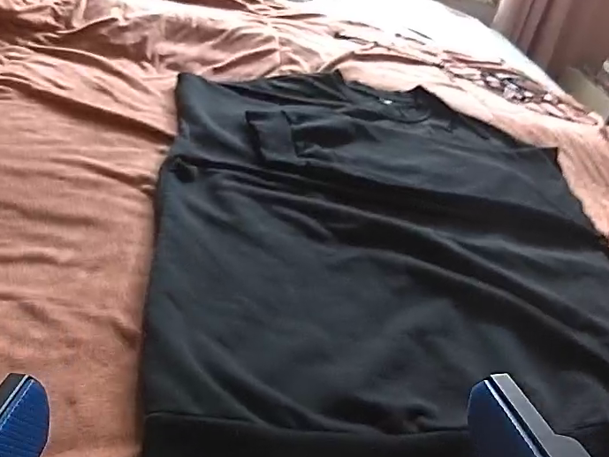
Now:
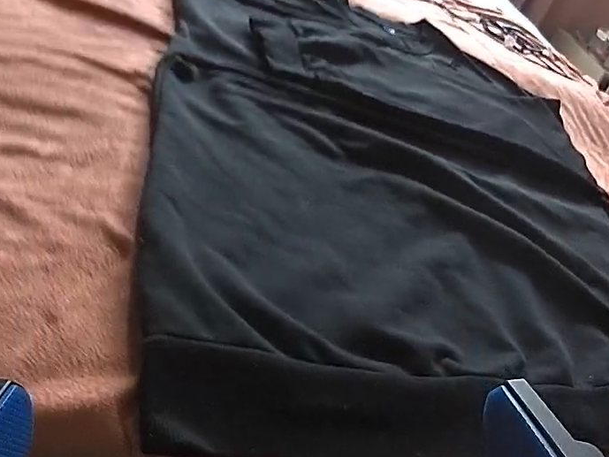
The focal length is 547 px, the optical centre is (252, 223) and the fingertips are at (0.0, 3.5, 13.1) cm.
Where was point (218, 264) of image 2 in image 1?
[211, 351]
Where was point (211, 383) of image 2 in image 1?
[201, 450]
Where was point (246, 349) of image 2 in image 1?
[231, 421]
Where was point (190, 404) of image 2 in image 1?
out of view
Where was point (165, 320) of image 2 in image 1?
[163, 400]
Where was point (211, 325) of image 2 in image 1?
[201, 403]
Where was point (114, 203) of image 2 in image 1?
[123, 302]
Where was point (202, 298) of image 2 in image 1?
[195, 381]
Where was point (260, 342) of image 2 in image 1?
[244, 414]
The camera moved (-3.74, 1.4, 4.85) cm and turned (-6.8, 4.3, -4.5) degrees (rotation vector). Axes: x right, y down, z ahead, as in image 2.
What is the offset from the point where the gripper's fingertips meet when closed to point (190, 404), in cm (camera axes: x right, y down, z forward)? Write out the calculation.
In image 1: out of view, so can't triangulate
Depth by eye ≈ 22.0 cm
Right of the camera ≈ -2.6 cm
Down from the camera ≈ 7.6 cm
Offset = (right, down, depth) - fingertips = (-2.6, 7.6, 22.0) - (0.0, 3.5, 13.1) = (-2.6, 4.1, 8.9) cm
Would the fingertips close on that exact spot? no
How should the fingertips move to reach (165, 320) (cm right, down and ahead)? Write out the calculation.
In image 1: (163, 400)
Lens distortion: too large to triangulate
Depth by eye ≈ 23.7 cm
Right of the camera = (x - centre x) * depth / focal length = (165 - 252) * 23.7 / 547 = -3.8 cm
Down from the camera = (y - centre y) * depth / focal length = (320 - 223) * 23.7 / 547 = 4.2 cm
Offset = (right, down, depth) - fingertips = (-3.8, 4.2, 23.7) - (0.0, 3.5, 13.1) = (-3.8, 0.7, 10.6) cm
Would the fingertips close on that exact spot? no
